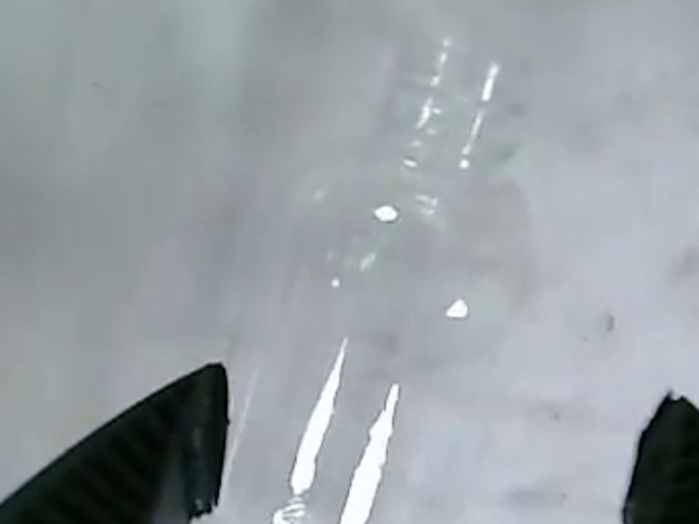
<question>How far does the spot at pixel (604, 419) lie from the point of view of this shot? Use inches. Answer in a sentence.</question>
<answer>The distance between the camera and the spot at pixel (604, 419) comes out to 6.7 inches.</answer>
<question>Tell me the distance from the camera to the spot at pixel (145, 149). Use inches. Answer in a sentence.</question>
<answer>The distance between the camera and the spot at pixel (145, 149) comes out to 5.9 inches.</answer>
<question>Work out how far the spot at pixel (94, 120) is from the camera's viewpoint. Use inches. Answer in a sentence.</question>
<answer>The spot at pixel (94, 120) lies at roughly 5.8 inches from the camera.</answer>
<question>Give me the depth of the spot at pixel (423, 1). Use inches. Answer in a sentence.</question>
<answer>The range from the camera to the spot at pixel (423, 1) is 5.7 inches.</answer>
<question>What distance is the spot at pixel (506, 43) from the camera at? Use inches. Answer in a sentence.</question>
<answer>The estimated depth of the spot at pixel (506, 43) from the camera is 5.8 inches.</answer>
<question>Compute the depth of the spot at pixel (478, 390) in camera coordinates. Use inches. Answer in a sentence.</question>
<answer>The depth of the spot at pixel (478, 390) is 6.6 inches.</answer>
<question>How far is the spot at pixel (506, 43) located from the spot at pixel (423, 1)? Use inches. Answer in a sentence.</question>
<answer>A string stretched from the spot at pixel (506, 43) to the spot at pixel (423, 1) would measure 0.6 inches.</answer>
